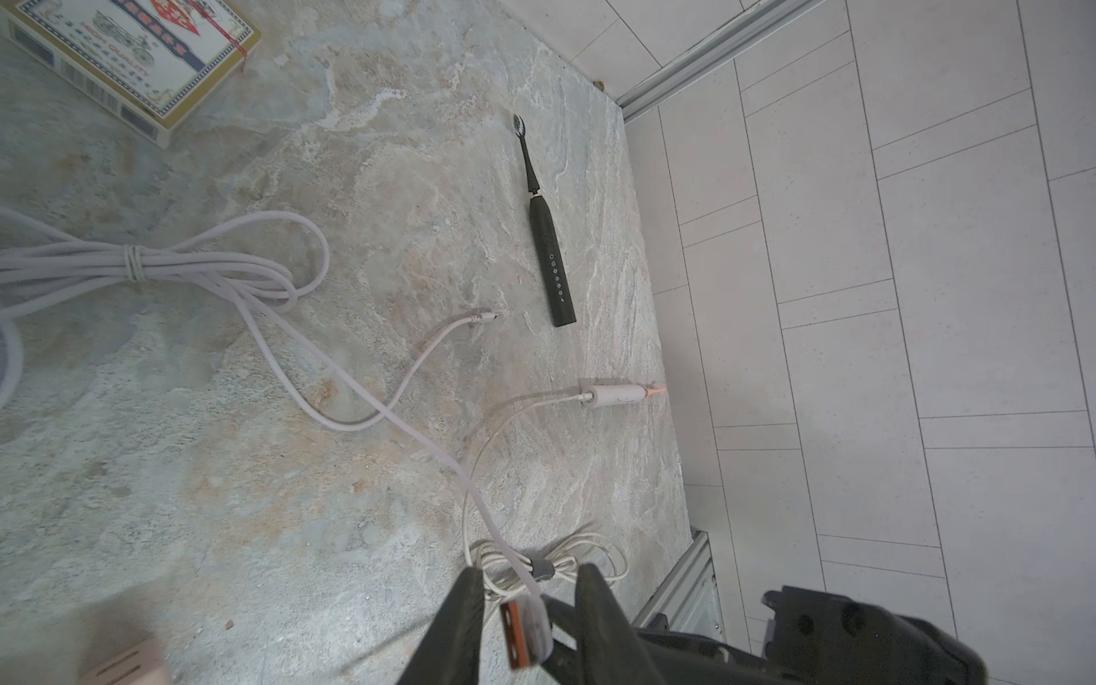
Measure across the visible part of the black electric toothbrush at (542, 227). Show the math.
Real span ≈ 22.4 cm
Opposite edges: (516, 114), (565, 324)
Span in the image = √((565 − 516)² + (324 − 114)²) = 216 px
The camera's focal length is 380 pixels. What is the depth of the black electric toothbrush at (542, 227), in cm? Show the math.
Depth = focal length × real span / span in the image = 380 × 22.4 / 216 = 39.4 cm
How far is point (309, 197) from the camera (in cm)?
25.0
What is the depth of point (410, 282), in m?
0.298
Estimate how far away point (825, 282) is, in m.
0.530
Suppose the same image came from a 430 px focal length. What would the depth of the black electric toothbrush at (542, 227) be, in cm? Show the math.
Depth = focal length × real span / span in the image = 430 × 22.4 / 216 = 44.6 cm
